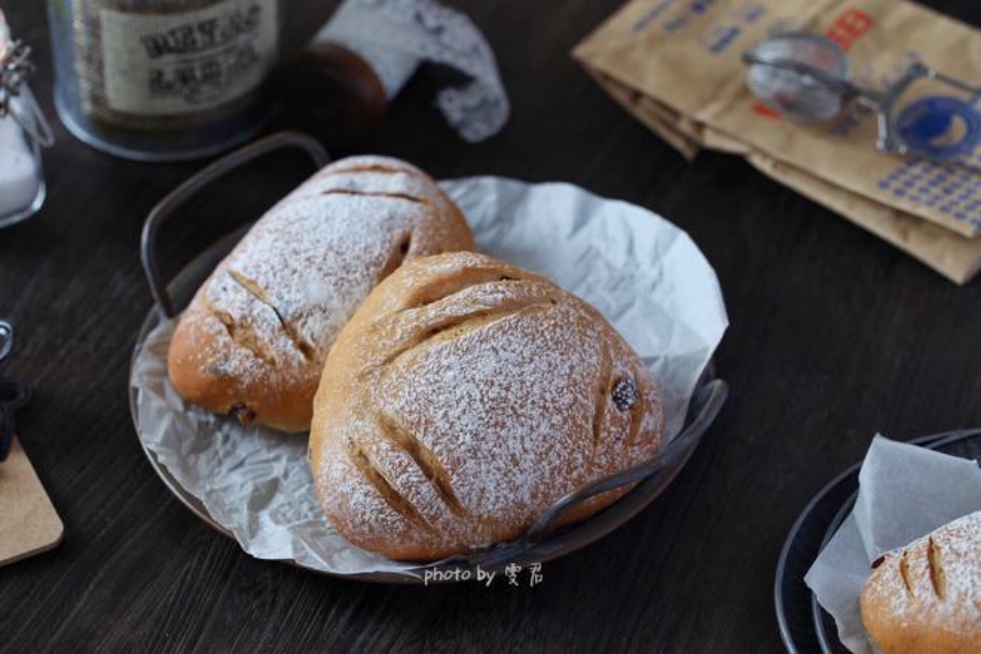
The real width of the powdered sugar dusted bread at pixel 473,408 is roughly 5.3 inches.
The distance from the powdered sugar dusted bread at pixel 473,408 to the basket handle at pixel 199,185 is 7.8 inches.
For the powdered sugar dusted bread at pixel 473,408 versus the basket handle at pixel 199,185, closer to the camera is the powdered sugar dusted bread.
